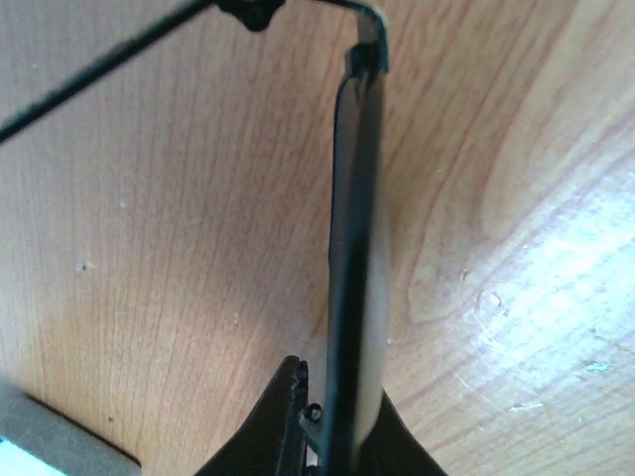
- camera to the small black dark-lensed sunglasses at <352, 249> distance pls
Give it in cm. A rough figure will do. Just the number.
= 7
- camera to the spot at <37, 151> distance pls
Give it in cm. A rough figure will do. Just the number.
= 9
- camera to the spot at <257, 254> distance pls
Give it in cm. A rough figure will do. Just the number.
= 9
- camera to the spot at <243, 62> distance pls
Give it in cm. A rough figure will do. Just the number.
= 7
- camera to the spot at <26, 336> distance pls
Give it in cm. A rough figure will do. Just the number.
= 14
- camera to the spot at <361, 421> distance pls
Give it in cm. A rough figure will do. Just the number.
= 6
